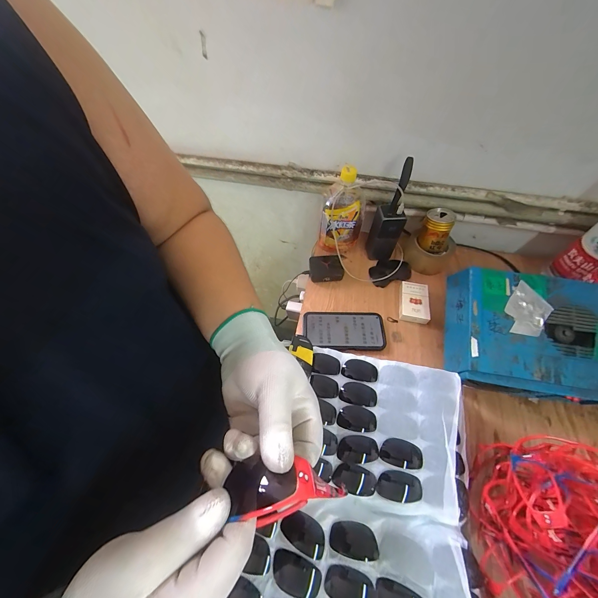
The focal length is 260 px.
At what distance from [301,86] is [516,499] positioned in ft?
2.393

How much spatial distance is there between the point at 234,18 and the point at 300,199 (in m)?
0.326

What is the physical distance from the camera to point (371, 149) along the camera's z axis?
0.557 metres

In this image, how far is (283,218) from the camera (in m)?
0.743

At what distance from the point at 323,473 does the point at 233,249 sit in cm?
33.6

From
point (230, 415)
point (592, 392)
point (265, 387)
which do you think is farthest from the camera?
point (592, 392)

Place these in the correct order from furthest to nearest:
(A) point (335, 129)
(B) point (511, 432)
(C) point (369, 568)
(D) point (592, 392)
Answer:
(A) point (335, 129)
(B) point (511, 432)
(D) point (592, 392)
(C) point (369, 568)

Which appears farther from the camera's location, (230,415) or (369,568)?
(369,568)

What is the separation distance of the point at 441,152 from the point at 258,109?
37.9cm

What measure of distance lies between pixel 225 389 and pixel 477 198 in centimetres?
63.2

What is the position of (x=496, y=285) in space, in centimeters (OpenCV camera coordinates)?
(33.6, -2.3, 44.4)

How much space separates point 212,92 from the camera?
1.641 feet

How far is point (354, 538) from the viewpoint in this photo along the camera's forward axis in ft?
1.073

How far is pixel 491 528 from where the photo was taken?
0.340 metres

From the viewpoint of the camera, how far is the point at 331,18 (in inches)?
14.29

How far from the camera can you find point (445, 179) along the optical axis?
24.27 inches

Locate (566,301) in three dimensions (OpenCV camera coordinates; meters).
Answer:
(0.451, 0.005, 0.441)

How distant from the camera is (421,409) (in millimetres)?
384

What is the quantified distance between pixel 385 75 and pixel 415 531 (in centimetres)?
59.6

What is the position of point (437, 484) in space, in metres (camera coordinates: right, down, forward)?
(0.177, 0.238, 0.334)

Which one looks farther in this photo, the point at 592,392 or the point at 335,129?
the point at 335,129

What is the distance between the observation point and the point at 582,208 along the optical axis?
1.786 ft

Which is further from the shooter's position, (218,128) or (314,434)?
(218,128)
